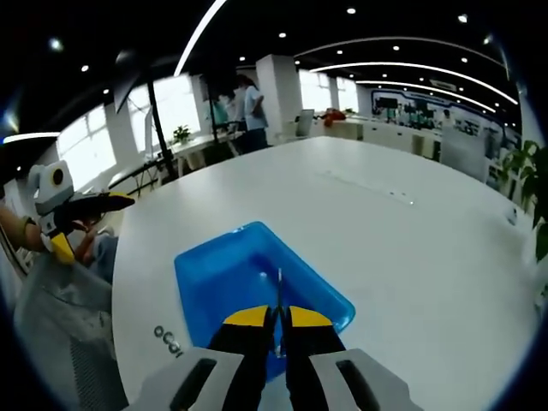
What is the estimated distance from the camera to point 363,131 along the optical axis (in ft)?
6.932

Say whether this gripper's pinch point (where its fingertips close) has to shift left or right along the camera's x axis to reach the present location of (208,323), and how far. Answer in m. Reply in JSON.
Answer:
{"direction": "left", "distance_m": 0.074}

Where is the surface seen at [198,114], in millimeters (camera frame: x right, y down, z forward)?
(-1727, -2321, 3247)

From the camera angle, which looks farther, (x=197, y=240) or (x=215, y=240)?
(x=197, y=240)

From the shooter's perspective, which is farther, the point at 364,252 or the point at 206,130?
the point at 206,130

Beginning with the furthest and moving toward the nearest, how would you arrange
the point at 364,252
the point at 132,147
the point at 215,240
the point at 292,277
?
the point at 132,147 > the point at 364,252 > the point at 215,240 > the point at 292,277

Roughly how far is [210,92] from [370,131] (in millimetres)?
2044

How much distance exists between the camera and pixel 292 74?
2944mm

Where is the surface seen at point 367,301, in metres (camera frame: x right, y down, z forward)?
(0.103, 0.093, 0.169)

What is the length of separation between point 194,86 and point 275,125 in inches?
82.04

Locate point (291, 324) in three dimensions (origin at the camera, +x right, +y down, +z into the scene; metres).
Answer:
(0.008, 0.052, 0.079)

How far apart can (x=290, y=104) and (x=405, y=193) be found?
12.321 feet

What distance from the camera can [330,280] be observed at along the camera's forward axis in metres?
0.204

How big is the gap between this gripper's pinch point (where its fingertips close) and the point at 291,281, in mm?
67

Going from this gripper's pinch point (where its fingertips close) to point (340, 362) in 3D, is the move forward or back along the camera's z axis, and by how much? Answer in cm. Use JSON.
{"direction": "back", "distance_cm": 7.9}

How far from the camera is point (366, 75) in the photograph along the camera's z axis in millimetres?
3864

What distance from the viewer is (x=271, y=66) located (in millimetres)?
2654

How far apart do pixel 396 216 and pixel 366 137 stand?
239.4 cm

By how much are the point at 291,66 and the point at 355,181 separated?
3.965m

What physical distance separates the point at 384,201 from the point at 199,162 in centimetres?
281.6

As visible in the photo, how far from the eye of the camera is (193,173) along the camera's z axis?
2.267 ft

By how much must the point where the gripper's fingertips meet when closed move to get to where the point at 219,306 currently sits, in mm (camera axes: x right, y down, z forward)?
(-70, 40, 61)

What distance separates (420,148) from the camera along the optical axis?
6.622ft

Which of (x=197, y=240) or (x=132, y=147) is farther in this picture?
(x=132, y=147)

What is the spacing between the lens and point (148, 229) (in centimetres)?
35.3

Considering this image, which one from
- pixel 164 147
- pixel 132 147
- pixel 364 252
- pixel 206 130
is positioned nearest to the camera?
pixel 364 252

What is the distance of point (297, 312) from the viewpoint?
9.1cm
